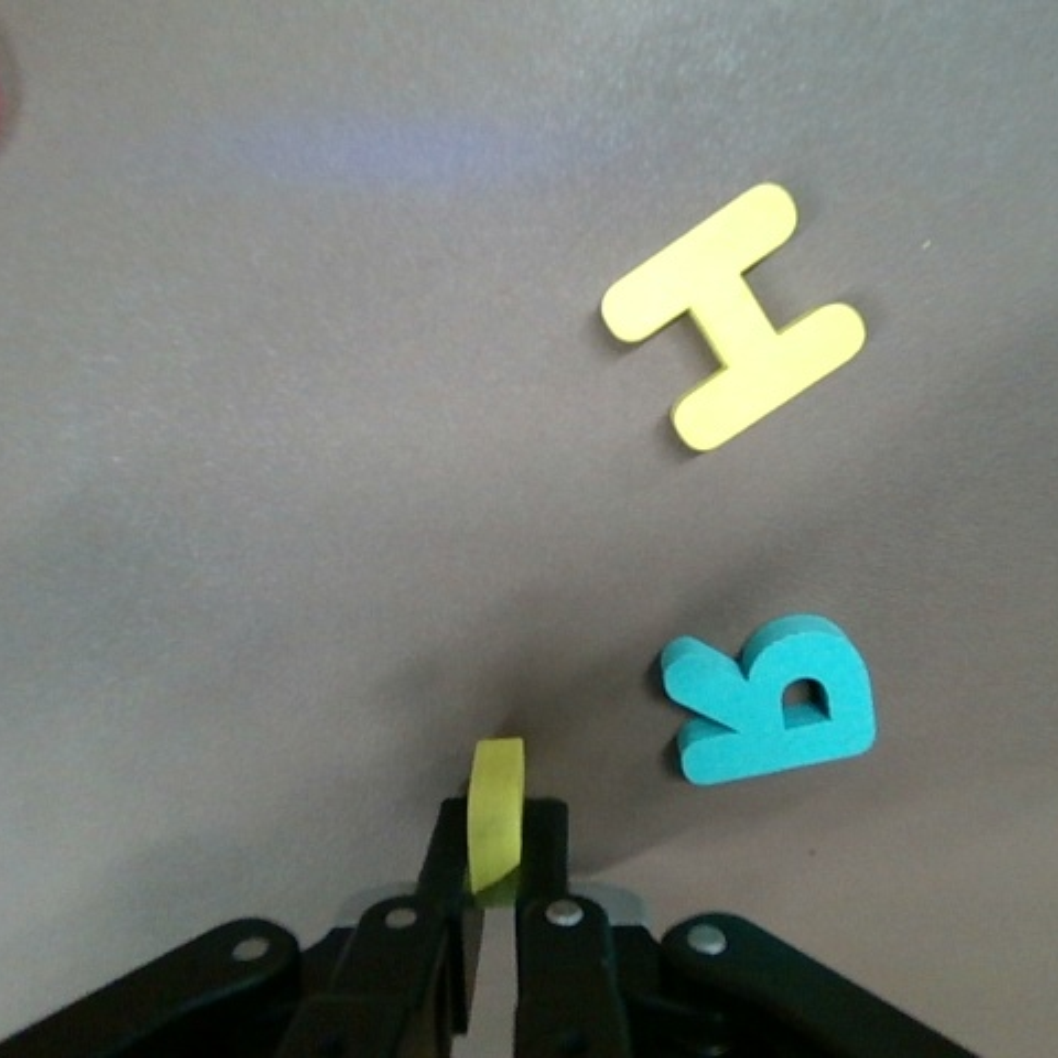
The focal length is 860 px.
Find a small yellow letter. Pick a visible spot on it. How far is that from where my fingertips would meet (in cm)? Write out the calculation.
Where the fingertips would meet: at (504, 843), depth ≈ 16.4 cm
Small yellow letter: at (497, 805), depth ≈ 13.8 cm
Ahead = object depth − fingertip depth = 13.8 − 16.4 = -2.6 cm
Right of the fingertips ≈ 0.1 cm
Down from the fingertips ≈ -1.5 cm
Total distance = √(ahead² + right² + down²) = √((-2.6)² + 0.1² + (-1.5)²) = 3.0 cm
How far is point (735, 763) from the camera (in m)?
0.149
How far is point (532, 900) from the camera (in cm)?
12.3
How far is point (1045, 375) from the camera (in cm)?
13.9
